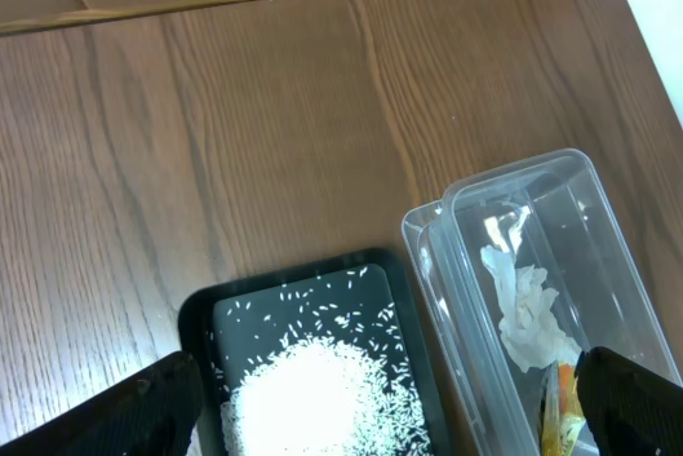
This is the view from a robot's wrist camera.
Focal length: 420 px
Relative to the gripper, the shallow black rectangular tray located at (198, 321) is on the left.
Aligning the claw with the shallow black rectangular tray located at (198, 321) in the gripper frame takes 16 cm left and 16 cm down.
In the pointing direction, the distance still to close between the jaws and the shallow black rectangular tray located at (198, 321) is 22 cm.
